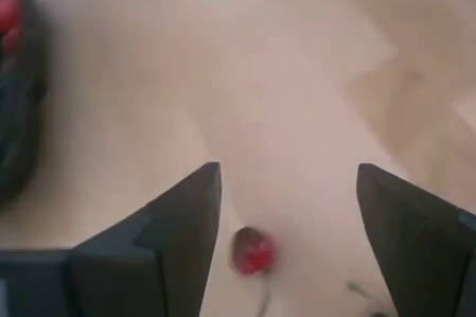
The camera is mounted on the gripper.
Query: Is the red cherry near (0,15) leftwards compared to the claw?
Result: yes
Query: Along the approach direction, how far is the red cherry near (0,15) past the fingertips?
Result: 208 mm
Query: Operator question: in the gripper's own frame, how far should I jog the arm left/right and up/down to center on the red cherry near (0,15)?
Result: 235 mm to the left, 43 mm up
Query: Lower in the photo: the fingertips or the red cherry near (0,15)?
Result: the fingertips
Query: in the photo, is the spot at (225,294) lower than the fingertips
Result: yes
